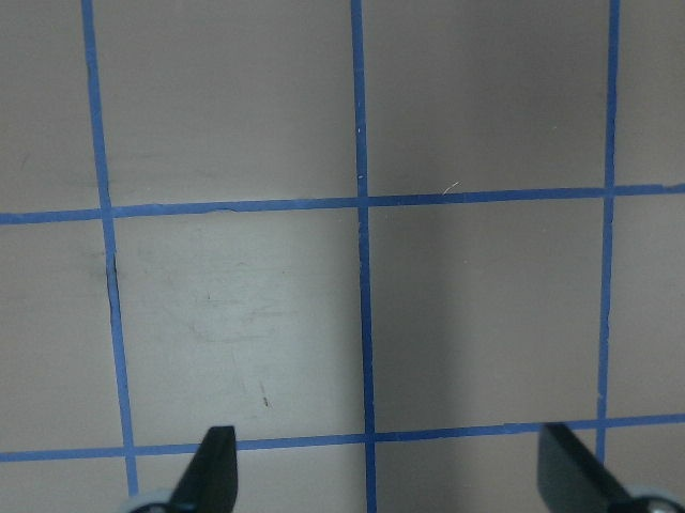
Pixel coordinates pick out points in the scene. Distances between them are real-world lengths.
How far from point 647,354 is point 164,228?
0.499 meters

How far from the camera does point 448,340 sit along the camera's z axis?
49.6cm

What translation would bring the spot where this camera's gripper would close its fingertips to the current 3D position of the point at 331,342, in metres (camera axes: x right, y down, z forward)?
(-0.028, 0.028, 0.331)

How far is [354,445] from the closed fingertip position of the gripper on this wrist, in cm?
37.1

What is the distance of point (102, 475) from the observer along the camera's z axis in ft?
1.633

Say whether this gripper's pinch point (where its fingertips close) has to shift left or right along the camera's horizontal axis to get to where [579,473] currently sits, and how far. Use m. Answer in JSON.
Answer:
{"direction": "right", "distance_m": 0.044}

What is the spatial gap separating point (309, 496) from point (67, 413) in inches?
10.08

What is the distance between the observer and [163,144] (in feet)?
1.510

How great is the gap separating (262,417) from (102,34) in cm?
39.1

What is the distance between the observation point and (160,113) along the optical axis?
1.498ft

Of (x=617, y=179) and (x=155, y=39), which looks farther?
(x=617, y=179)

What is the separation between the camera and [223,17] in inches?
17.67

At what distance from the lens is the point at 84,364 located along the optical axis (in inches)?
19.01

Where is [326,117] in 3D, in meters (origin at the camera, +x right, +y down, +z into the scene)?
(-0.019, -0.130, 0.464)

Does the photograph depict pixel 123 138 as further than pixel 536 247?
No

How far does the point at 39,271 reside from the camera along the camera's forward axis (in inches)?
18.49

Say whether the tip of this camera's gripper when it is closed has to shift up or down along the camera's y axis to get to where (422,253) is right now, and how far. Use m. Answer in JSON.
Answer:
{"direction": "up", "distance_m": 0.060}

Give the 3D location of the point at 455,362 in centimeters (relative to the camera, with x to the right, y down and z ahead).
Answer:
(10.9, 10.8, 49.9)

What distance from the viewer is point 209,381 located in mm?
491

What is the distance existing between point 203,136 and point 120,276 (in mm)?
156

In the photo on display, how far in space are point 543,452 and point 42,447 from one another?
520mm

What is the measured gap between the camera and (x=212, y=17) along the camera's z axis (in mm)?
448

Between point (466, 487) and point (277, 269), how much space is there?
0.301 metres

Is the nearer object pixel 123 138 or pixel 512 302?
pixel 123 138

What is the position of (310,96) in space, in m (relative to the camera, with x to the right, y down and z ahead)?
(-0.034, -0.148, 0.461)
